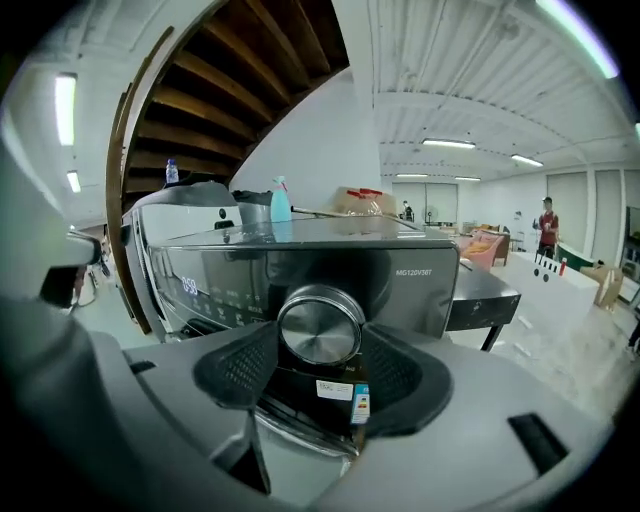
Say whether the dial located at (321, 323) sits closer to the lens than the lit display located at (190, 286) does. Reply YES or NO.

YES

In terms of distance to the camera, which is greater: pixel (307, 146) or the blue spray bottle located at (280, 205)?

pixel (307, 146)

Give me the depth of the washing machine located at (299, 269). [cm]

11.4 centimetres

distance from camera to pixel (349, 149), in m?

1.425 metres

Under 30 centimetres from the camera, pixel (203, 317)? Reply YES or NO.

YES

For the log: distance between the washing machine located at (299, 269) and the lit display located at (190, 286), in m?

0.164 metres

